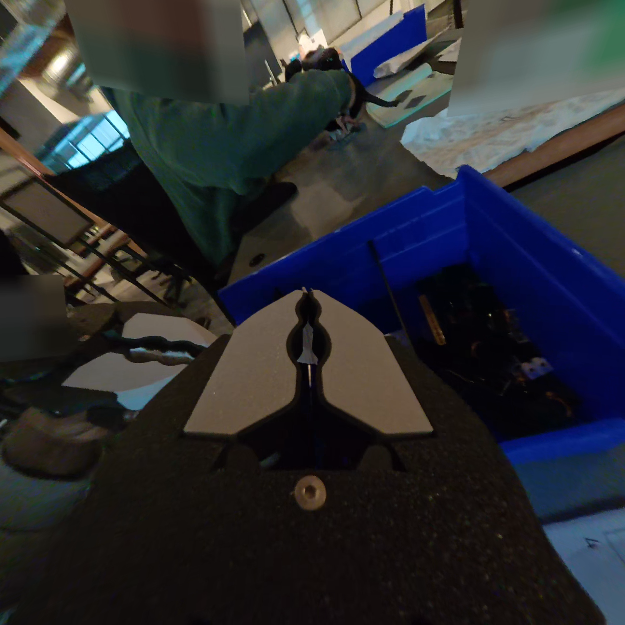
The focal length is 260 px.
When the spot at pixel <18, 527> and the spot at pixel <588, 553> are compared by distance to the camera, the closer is the spot at pixel <588, 553>.
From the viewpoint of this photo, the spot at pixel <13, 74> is 3373 mm away.
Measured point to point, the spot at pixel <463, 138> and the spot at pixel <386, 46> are 906 mm apart.
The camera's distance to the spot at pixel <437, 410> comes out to 68 mm.
